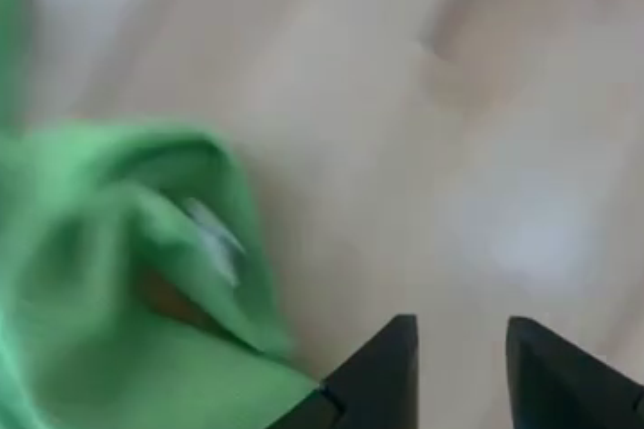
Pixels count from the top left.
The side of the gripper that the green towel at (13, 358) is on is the left.
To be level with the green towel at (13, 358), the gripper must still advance 4.2 cm.
